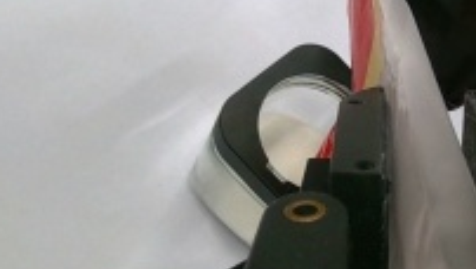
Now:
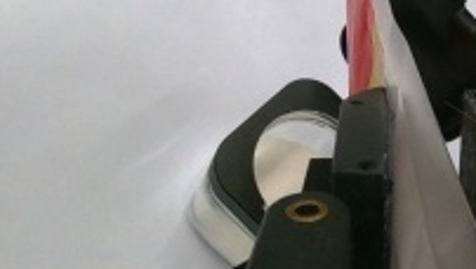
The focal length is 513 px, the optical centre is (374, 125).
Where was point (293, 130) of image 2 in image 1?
[297, 102]
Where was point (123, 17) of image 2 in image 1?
out of view
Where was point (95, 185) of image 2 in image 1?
[98, 147]
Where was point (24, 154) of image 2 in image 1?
[28, 113]
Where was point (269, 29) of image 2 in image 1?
[276, 4]
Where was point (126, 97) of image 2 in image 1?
[131, 63]
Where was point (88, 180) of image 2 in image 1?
[91, 142]
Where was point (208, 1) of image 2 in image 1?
out of view
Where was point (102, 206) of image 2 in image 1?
[104, 168]
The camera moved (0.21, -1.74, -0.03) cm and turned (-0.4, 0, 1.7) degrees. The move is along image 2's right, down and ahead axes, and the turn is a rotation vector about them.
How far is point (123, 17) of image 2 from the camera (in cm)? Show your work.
Same point in image 1: out of view, so can't triangulate
Depth ~ 30.1 cm
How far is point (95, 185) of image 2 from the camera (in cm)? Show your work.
Same point in image 1: (98, 147)
Lens distortion: small
With the camera's turn undone = (98, 147) rotated by (0.4, 0, -1.7) degrees = (99, 152)
Shift in y = 152 - 185 = -33 px
Pixels from centre = 152 - 125 = 27 px
Depth = (focal length * move down - pixels from centre * move ahead) / shift = (513 * (-1.74) - 27 * (-0.03)) / (-33) = (-892.62 - (-0.81)) / (-33) = -891.81 / (-33) = 27.0 cm
